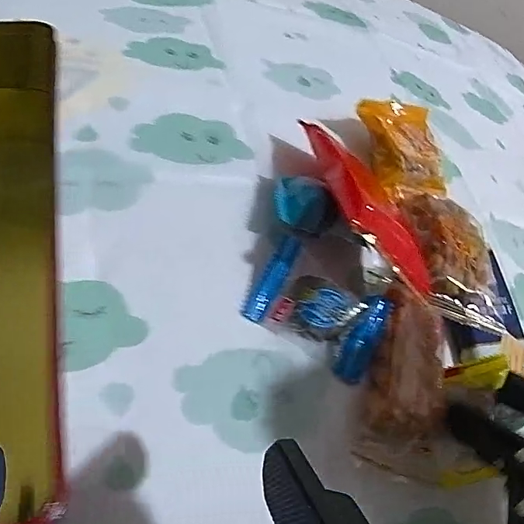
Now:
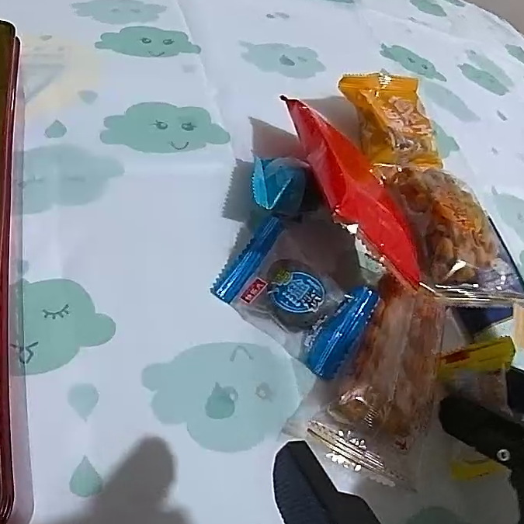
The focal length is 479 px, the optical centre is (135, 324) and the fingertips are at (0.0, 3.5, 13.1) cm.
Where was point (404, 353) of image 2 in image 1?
[418, 363]
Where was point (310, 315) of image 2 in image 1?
[336, 328]
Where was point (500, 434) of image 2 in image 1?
[496, 444]
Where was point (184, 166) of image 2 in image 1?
[210, 178]
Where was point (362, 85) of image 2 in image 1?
[378, 110]
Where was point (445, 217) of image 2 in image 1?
[445, 238]
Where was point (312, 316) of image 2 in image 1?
[338, 328]
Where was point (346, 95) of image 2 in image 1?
[362, 118]
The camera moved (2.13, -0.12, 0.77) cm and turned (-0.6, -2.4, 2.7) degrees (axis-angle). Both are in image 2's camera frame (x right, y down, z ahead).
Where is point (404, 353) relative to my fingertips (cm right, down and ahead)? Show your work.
In image 1: (418, 363)
Lens distortion: too large to triangulate
Depth ~ 17.7 cm
Right of the camera ~ 11.2 cm
Down from the camera ~ 1.2 cm
From the fingertips = (right, down, depth) - fingertips = (11.2, 1.2, 17.7) - (0.0, 3.5, 13.1) = (11.2, -2.3, 4.6) cm
Between the fingers? no
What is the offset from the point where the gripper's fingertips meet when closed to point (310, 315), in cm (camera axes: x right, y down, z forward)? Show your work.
In image 1: (336, 328)
Lens distortion: too large to triangulate
Depth ~ 18.3 cm
Right of the camera ~ 7.0 cm
Down from the camera ~ -0.4 cm
From the fingertips = (right, down, depth) - fingertips = (7.0, -0.4, 18.3) - (0.0, 3.5, 13.1) = (7.0, -3.9, 5.2) cm
Between the fingers? no
